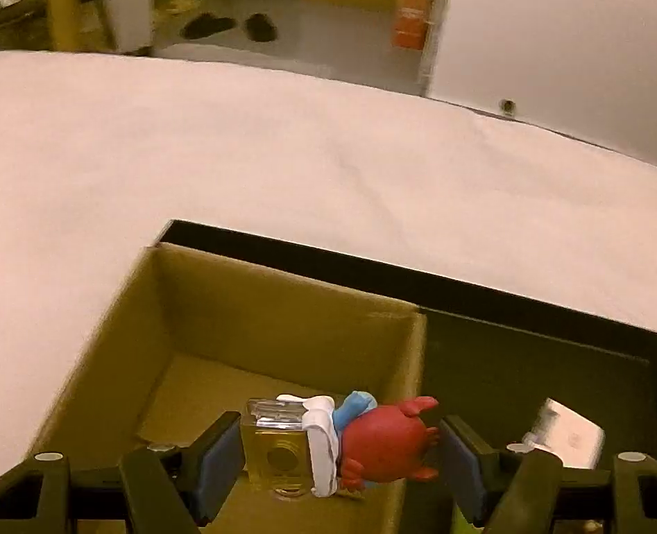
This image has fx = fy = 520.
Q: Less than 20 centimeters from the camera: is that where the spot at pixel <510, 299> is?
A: no
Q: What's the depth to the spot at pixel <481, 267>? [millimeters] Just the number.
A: 426
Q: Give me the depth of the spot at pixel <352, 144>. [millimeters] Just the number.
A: 553
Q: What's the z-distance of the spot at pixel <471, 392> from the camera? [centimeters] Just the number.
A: 32.7
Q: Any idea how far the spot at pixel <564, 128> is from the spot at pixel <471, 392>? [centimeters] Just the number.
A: 144.2
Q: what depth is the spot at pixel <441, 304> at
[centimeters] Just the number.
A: 37.0
